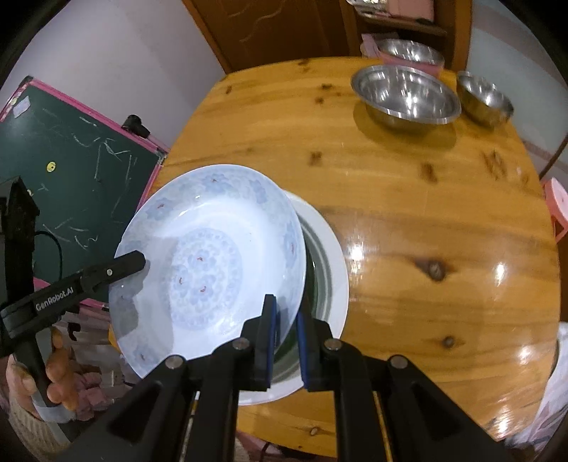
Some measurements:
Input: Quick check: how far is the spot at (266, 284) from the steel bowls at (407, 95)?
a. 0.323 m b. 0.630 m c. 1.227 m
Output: a.
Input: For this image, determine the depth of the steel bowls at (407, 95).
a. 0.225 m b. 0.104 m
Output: a.
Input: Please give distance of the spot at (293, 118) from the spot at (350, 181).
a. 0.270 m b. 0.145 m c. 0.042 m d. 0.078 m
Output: b.
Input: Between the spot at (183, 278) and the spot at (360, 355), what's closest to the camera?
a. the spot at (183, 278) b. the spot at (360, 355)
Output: b.
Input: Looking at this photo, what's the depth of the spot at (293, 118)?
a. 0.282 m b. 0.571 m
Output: a.
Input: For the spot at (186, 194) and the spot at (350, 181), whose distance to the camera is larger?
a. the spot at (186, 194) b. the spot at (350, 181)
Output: b.
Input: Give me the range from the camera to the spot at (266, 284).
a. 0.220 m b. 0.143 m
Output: b.
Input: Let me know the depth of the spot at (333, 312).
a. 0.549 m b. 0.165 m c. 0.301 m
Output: b.
